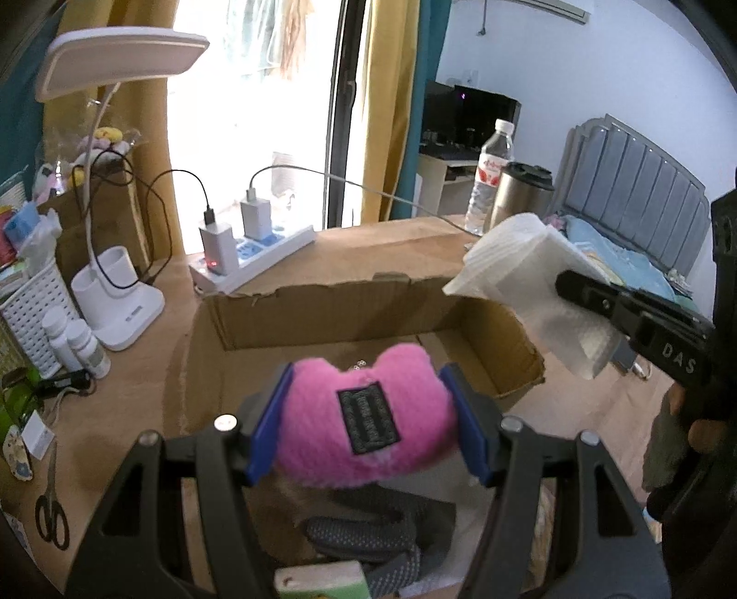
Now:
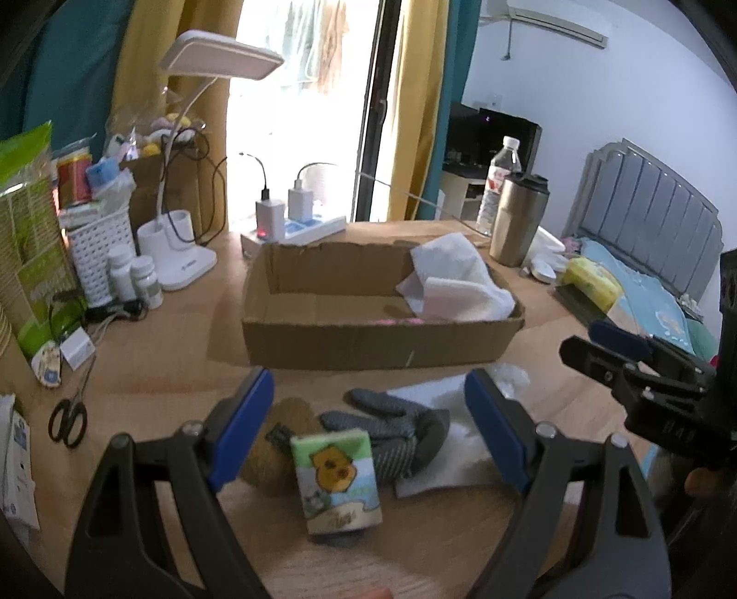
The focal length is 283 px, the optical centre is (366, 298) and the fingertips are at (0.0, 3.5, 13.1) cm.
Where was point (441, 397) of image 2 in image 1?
[444, 486]
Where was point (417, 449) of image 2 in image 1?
[422, 564]
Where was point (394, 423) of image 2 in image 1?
[392, 530]
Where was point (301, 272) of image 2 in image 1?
[258, 325]
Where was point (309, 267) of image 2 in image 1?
[267, 318]
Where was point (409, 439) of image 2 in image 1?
[412, 553]
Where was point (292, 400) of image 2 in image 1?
[267, 511]
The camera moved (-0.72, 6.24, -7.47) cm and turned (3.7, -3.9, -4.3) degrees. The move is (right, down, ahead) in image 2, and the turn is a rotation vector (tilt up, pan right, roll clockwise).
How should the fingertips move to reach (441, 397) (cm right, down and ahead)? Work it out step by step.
Same point in image 1: (444, 486)
Lens distortion: too large to triangulate
Depth by eye ≈ 23.2 cm
Right of the camera ≈ 6.5 cm
Down from the camera ≈ 8.7 cm
From the fingertips = (right, down, depth) − fingertips = (6.5, 8.7, 23.2) − (0.0, 3.5, 13.1) = (6.5, 5.2, 10.1) cm
Between the fingers? no
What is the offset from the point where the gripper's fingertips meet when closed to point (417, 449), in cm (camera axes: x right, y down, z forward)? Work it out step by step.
Same point in image 1: (422, 564)
Lens distortion: too large to triangulate
Depth by eye ≈ 17.3 cm
Right of the camera ≈ 3.5 cm
Down from the camera ≈ 10.4 cm
From the fingertips = (right, down, depth) − fingertips = (3.5, 10.4, 17.3) − (0.0, 3.5, 13.1) = (3.5, 6.9, 4.2) cm
Between the fingers? no
